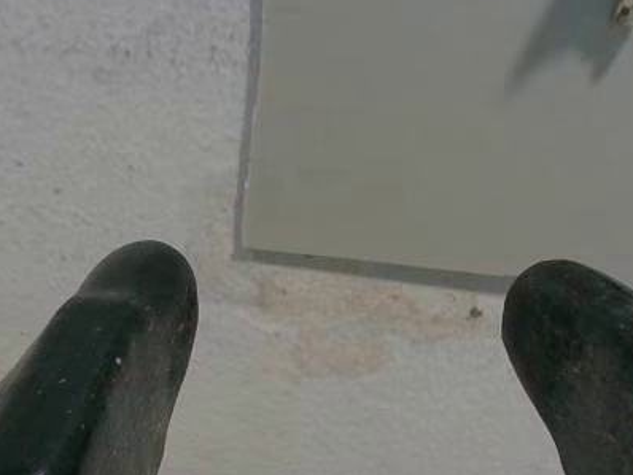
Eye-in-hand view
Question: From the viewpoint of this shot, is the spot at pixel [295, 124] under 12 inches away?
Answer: Yes.

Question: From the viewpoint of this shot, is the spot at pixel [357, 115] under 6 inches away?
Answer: No.

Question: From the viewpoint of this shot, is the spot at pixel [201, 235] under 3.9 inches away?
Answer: No.

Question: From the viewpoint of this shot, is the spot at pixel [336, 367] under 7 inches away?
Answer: No.

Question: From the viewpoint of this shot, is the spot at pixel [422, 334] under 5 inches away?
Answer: No.

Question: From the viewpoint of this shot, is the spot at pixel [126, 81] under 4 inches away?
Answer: No.

